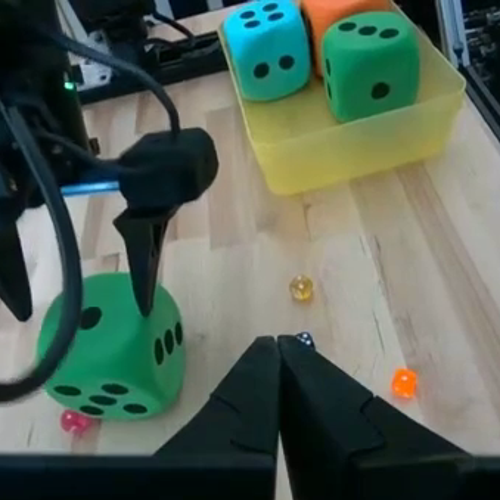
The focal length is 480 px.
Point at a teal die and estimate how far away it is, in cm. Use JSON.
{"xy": [264, 28], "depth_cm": 49.0}
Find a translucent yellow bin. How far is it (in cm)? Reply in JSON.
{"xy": [316, 152], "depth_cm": 41.5}
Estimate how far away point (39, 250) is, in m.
0.480
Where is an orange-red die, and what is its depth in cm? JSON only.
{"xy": [404, 376], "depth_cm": 30.9}
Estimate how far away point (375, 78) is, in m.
0.443
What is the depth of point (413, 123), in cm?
40.4
